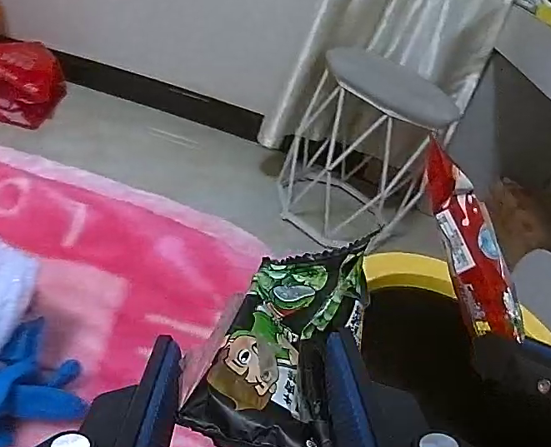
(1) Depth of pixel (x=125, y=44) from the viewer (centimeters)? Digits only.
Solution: 147.7
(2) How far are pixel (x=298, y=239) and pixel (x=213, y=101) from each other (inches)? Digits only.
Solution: 21.9
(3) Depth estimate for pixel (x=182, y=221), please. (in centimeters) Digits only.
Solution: 39.2
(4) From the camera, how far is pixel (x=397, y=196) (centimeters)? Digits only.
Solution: 146.1
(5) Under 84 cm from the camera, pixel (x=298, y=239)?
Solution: nope
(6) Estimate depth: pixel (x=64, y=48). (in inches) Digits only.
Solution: 58.6
